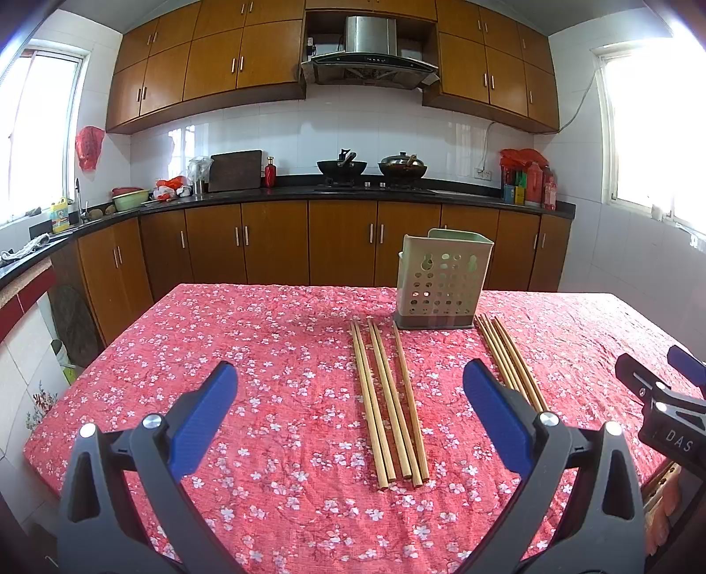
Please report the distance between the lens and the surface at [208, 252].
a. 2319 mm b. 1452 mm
b. 1452 mm
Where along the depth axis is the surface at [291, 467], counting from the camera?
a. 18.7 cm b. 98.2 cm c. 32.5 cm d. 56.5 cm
a. 18.7 cm
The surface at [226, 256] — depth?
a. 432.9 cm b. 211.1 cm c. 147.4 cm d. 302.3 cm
c. 147.4 cm
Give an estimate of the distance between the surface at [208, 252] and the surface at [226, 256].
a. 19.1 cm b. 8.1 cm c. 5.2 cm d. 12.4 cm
d. 12.4 cm
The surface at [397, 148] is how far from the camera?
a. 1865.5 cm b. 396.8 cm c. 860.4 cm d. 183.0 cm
d. 183.0 cm
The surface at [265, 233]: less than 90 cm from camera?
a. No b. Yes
a. No
